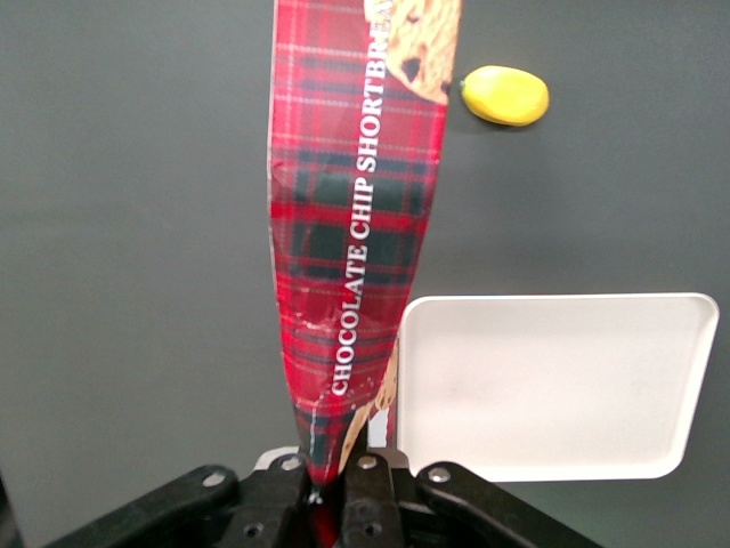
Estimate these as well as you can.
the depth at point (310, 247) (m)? 0.102 meters
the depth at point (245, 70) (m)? 0.445 meters
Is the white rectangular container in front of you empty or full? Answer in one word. Empty
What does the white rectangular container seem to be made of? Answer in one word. Plastic
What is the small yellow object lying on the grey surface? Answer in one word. Lemon
